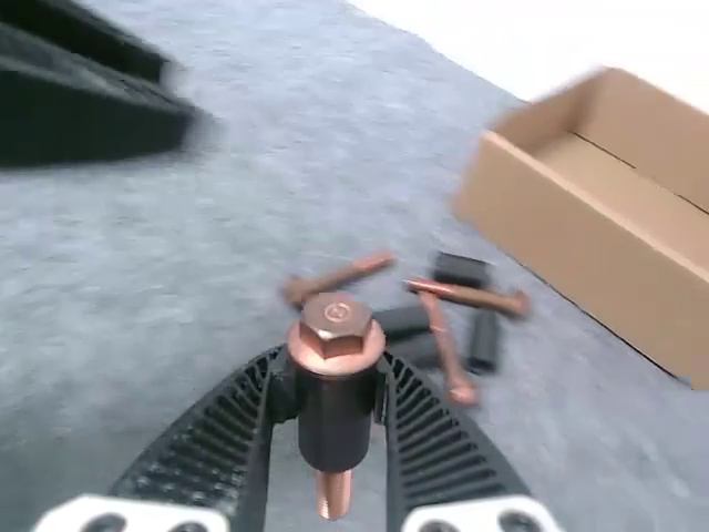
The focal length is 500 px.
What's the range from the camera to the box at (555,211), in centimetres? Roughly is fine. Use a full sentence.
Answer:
The box at (555,211) is at a depth of 29 centimetres.
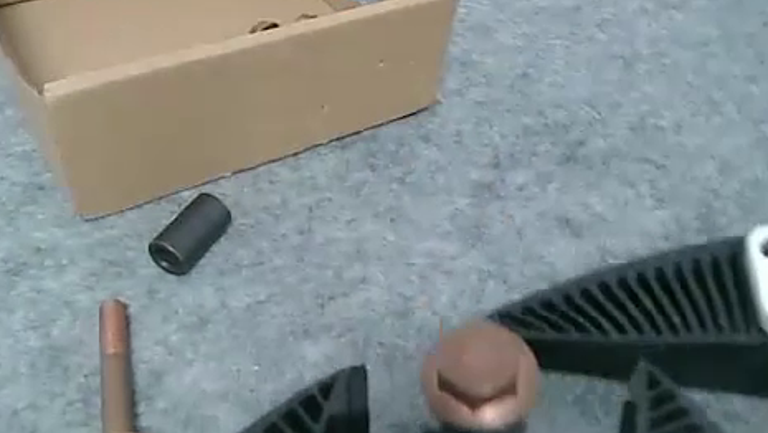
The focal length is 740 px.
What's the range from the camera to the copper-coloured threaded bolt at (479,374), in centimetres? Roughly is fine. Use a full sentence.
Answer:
The copper-coloured threaded bolt at (479,374) is at a depth of 12 centimetres.
